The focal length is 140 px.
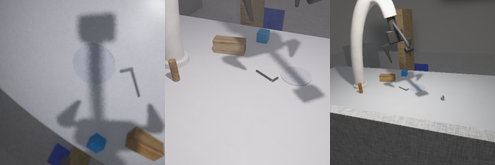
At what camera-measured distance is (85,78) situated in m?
0.313

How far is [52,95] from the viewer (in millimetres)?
382

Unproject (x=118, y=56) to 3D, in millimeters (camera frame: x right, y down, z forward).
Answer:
(67, -50, 267)

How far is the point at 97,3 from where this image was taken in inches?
9.16

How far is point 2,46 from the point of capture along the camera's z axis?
0.364 meters

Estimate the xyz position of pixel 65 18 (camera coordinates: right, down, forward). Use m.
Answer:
(-0.038, -0.127, 0.268)

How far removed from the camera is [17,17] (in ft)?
0.990

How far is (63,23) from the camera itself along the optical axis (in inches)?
10.78

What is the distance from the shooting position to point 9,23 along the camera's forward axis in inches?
12.53

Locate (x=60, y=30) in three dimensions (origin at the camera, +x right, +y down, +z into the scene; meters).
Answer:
(-0.048, -0.108, 0.283)

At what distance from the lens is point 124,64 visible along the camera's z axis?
0.882ft

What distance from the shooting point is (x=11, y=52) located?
1.183 ft
